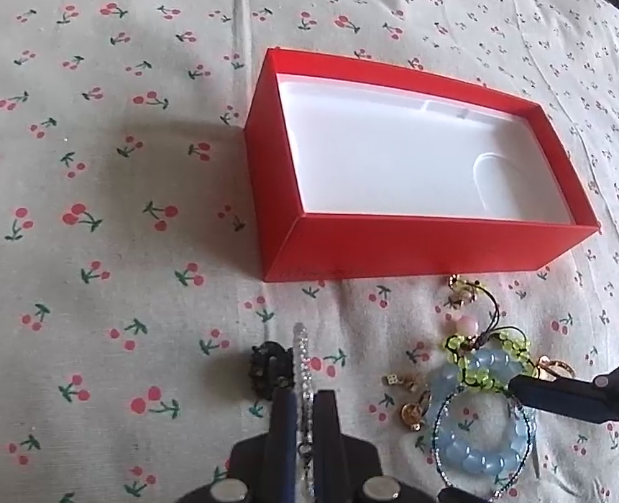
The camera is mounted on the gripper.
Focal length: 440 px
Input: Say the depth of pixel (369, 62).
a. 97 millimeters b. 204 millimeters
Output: b
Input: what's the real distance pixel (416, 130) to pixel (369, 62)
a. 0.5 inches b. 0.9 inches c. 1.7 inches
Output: c
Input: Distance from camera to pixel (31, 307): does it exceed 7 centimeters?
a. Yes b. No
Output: a
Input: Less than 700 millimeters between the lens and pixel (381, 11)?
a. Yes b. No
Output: a
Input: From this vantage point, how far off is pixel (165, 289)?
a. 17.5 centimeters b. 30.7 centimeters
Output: a
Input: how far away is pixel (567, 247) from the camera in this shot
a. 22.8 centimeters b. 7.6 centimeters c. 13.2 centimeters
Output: a
